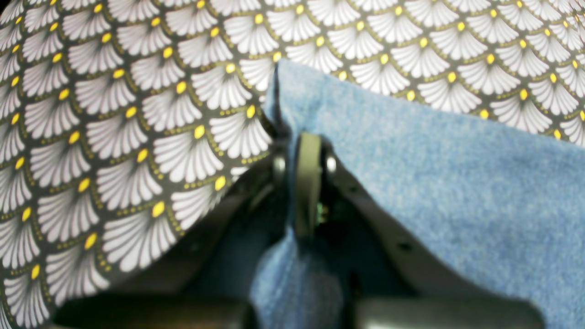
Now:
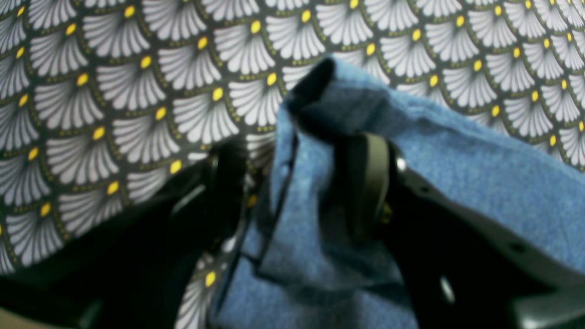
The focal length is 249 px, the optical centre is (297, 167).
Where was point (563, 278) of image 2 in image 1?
on the gripper
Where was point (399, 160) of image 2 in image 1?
moved
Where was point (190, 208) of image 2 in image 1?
on the gripper
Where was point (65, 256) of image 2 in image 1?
on the gripper
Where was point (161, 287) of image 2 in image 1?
on the gripper
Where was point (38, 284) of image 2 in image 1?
on the gripper
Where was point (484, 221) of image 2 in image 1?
on the gripper
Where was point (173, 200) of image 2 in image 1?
on the gripper
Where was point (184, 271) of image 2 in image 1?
on the gripper
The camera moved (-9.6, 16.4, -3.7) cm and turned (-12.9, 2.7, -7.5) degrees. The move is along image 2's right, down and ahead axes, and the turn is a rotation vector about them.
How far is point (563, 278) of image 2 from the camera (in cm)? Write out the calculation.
In image 1: it moves with the camera, so can't triangulate
Depth ≈ 4.7 cm
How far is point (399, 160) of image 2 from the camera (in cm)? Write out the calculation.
In image 1: it moved, so can't triangulate
Depth ≈ 9.0 cm
